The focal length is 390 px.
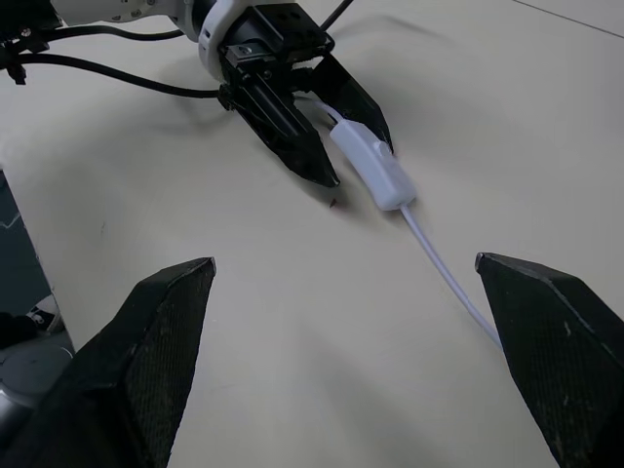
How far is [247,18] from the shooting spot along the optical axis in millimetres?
214

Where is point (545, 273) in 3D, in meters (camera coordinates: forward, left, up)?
(0.077, -0.048, -0.008)

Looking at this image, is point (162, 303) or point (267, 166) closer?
point (162, 303)

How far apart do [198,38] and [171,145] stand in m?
0.07

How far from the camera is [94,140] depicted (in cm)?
28.6

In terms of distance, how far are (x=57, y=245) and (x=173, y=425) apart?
0.717 ft

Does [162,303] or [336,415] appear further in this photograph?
[336,415]

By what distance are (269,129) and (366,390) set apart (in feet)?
0.47

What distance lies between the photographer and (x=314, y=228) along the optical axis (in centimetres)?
21.9

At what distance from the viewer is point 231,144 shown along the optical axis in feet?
0.85

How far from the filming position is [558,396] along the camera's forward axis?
0.07m

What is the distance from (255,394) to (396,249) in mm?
100

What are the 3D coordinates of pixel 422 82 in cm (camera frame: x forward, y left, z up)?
(26.7, -8.1, 10.6)

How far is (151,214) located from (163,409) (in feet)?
0.64

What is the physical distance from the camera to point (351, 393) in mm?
165

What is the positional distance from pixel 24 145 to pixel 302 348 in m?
0.28

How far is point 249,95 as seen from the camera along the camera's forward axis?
0.21 m

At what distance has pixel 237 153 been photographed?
254 millimetres

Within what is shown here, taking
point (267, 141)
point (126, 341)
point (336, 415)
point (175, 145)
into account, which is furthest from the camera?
point (175, 145)

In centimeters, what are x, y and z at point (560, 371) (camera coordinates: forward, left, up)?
(6.8, -4.5, -2.5)

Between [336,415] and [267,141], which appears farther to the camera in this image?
[267,141]

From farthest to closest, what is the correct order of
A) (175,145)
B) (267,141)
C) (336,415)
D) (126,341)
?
(175,145) > (267,141) > (336,415) > (126,341)

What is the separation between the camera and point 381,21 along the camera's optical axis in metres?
0.31
